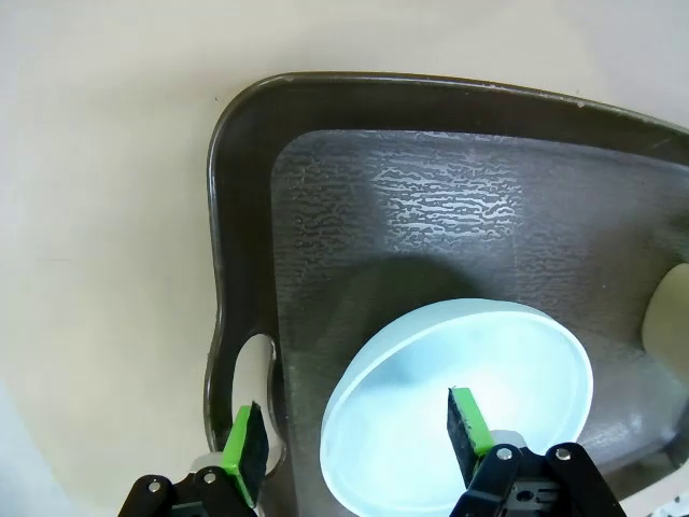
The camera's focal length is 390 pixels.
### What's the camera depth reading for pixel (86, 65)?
5.1 in

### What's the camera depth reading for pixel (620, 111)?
5.1 in

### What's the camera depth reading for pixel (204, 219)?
6.2 in

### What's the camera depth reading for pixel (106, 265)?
6.2 in

